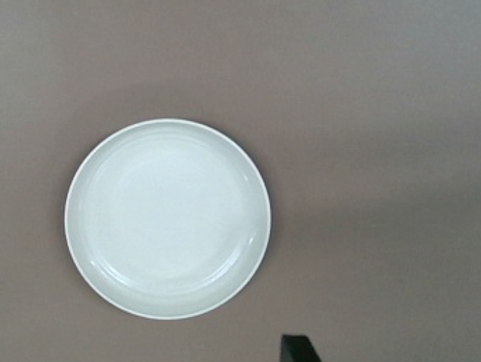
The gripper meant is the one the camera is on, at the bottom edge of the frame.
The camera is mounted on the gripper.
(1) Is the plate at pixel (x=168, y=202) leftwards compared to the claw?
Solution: No
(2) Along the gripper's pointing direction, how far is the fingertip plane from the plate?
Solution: 14.7 inches
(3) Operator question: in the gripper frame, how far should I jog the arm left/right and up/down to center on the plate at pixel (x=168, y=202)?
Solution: 0.8 inches right, 1.4 inches down
